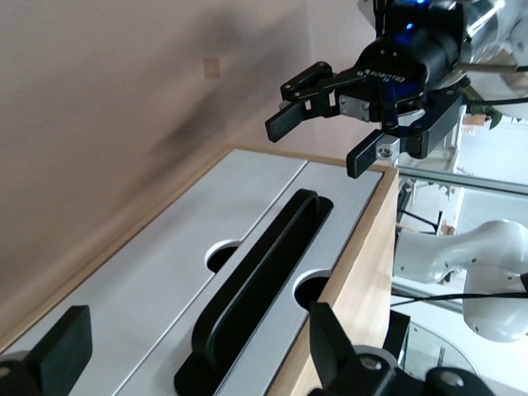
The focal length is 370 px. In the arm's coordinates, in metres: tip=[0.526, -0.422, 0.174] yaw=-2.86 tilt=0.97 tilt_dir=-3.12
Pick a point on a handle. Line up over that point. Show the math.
Handle: at (262, 290)
Where the gripper would land: (4, 216)
Error right in the image ≈ 0.089 m
Error up in the image ≈ -0.050 m
Image right, in the arm's axes = (cos(yaw), sin(yaw)) = (cos(-2.86), sin(-2.86)) = (-0.961, -0.278)
Image up, in the arm's axes = (-sin(yaw), cos(yaw)) = (0.278, -0.961)
Move = error right × image right + error up × image up = 0.089 × (-0.961, -0.278) + (-0.050) × (0.278, -0.961) = (-0.099, 0.023) m
Goal = tip + move = (0.526, -0.422) + (-0.099, 0.023) = (0.427, -0.399) m
Length of the move = √((-0.099)² + 0.023²) = 0.102 m
Already lined up (within 0.02 m)? 0.102 ≥ 0.02, so no
